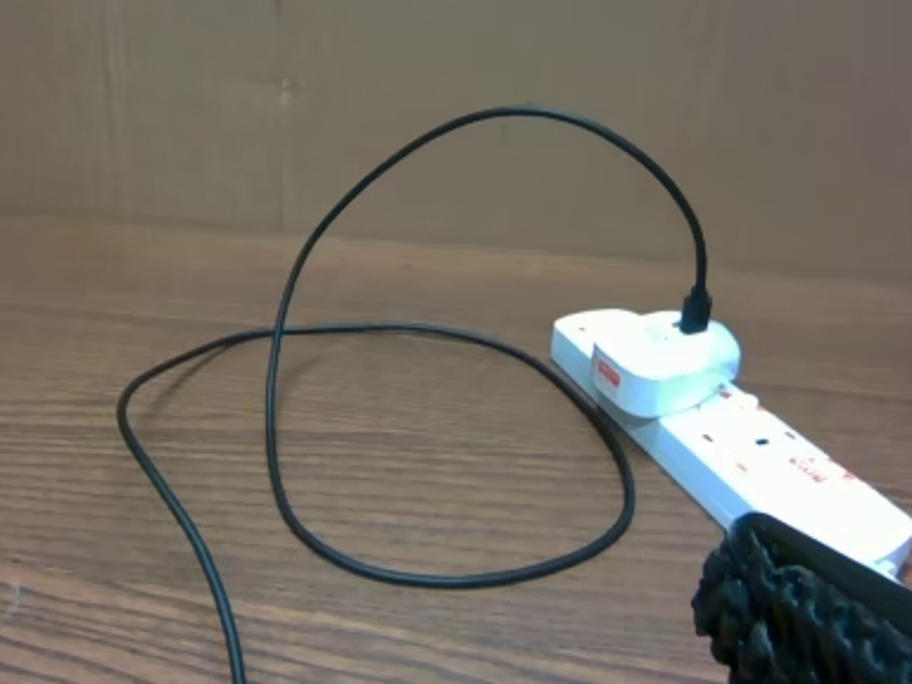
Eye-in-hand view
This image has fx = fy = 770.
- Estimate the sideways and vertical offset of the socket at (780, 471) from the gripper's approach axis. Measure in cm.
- It's 19 cm right and 16 cm down.
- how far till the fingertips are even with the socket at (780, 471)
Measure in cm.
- It's 21 cm.
